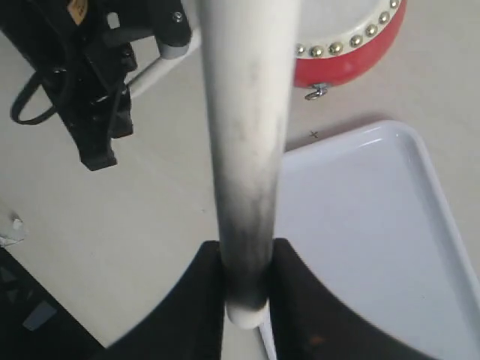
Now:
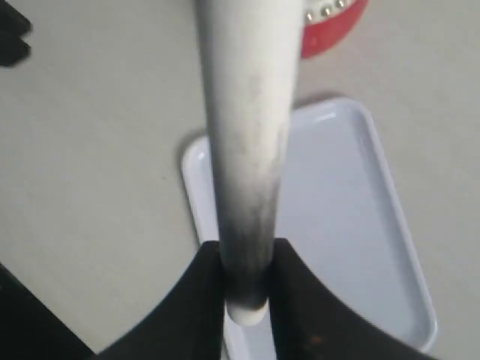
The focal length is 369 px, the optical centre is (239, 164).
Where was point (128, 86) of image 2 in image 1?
[165, 117]
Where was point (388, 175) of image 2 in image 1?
[445, 204]
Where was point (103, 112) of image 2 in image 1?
[142, 144]
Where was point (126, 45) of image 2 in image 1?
[161, 76]
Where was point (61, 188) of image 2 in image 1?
[105, 221]
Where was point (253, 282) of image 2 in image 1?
on the gripper
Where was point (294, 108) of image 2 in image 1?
[336, 133]
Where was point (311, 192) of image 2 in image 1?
[359, 223]
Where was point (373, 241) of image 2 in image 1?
[430, 276]
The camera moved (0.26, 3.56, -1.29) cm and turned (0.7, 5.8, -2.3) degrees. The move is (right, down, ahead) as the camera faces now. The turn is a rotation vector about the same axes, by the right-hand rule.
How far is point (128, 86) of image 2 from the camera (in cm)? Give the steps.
Same point in image 1: (165, 117)
Lens distortion: small
Corrected for the turn = (165, 117) rotated by (-0.7, -5.8, 2.3) degrees = (127, 117)
Disparity in y = 117 - 86 = 31 px
Pixels from centre = 117 - 164 = -47 px
Depth = (focal length * move down - pixels from centre * move ahead) / disparity = (369 * 3.56 - (-47) * (-1.29)) / 31 = (1313.64 - 60.63) / 31 = 1253.01 / 31 = 40.4 cm
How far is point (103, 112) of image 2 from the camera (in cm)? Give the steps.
Same point in image 1: (142, 144)
Lens distortion: small
Corrected for the turn = (142, 144) rotated by (-0.7, -5.8, 2.3) degrees = (102, 143)
Disparity in y = 143 - 112 = 31 px
Pixels from centre = 143 - 164 = -21 px
Depth = (focal length * move down - pixels from centre * move ahead) / disparity = (369 * 3.56 - (-21) * (-1.29)) / 31 = (1313.64 - 27.09) / 31 = 1286.55 / 31 = 41.5 cm
